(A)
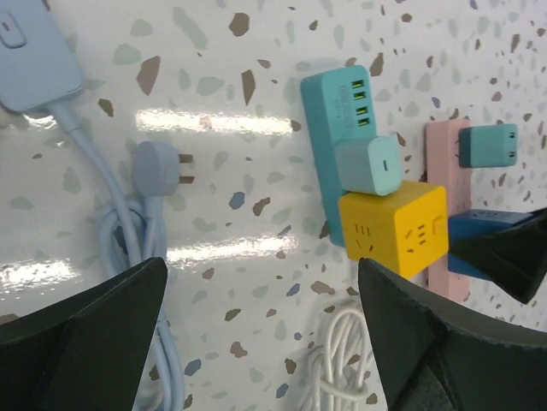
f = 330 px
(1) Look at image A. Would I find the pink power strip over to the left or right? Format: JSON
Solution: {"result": "right"}
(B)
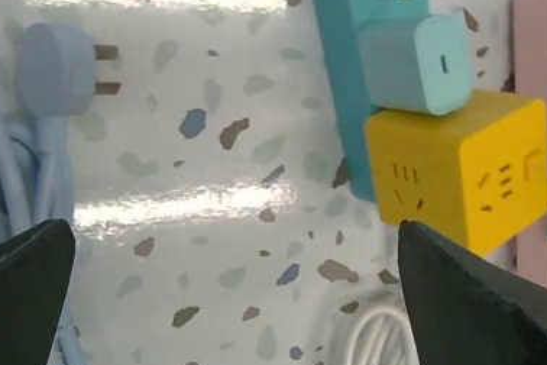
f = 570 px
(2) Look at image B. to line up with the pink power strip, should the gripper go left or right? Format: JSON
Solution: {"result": "right"}
